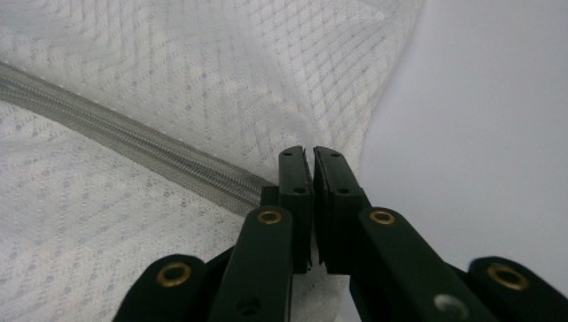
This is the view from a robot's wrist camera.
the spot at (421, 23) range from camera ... 17.9 cm
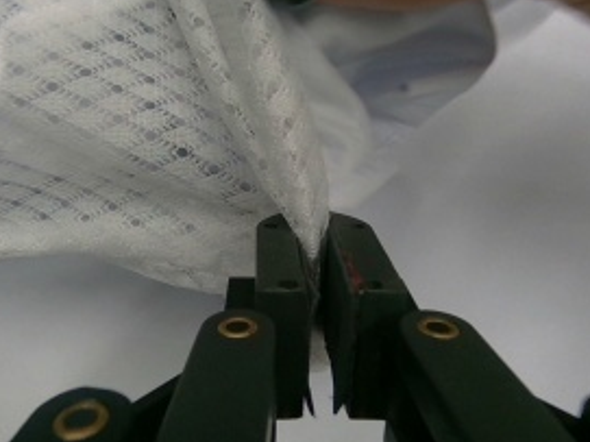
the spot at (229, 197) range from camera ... 10.9 cm
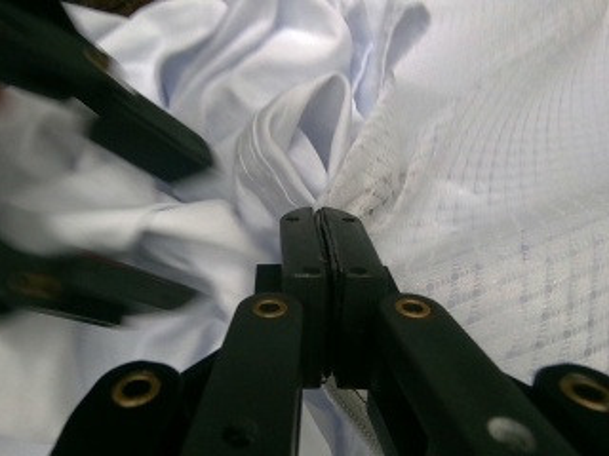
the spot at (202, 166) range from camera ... 12.5 cm
